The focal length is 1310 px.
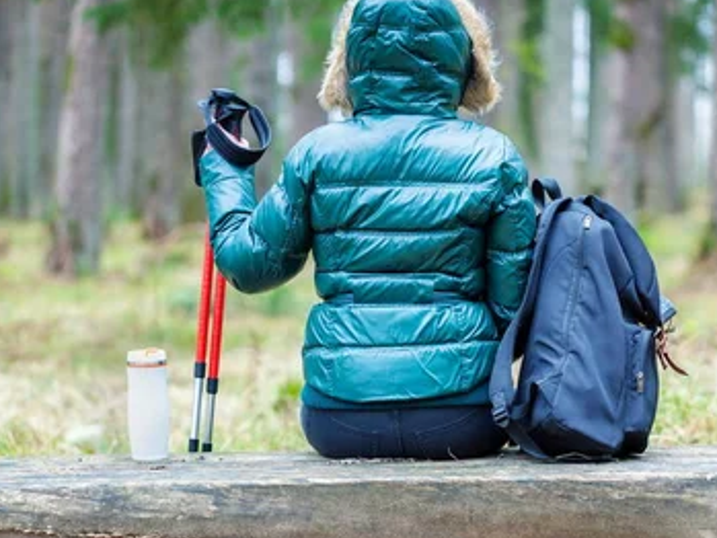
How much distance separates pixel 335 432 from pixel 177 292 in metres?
8.50

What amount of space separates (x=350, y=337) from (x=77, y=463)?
0.93 m

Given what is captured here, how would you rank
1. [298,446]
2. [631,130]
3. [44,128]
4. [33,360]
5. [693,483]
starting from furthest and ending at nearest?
[44,128], [631,130], [33,360], [298,446], [693,483]

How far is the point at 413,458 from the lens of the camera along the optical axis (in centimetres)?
392

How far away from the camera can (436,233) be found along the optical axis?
12.5ft

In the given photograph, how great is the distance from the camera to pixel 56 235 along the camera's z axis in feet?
47.7

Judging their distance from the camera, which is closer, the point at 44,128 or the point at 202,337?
the point at 202,337

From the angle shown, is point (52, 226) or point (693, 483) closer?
point (693, 483)

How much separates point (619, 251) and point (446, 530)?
945mm

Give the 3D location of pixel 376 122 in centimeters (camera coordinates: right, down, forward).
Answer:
(6, -44, 393)

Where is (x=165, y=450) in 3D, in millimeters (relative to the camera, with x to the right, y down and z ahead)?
(-593, 559, 4044)

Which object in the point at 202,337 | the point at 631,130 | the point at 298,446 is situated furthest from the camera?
the point at 631,130

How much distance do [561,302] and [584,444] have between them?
41cm

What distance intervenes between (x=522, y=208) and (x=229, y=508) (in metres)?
1.22

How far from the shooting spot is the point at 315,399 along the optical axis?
398cm

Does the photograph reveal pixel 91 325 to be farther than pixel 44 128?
No

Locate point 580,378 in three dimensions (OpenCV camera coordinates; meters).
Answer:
(0.63, 0.31, 3.69)

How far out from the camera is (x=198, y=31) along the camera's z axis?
21799 mm

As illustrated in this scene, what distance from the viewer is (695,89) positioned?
133ft

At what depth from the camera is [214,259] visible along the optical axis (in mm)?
4088

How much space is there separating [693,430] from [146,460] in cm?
311

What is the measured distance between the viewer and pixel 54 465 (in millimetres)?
3976

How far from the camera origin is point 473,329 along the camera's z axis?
12.7 ft
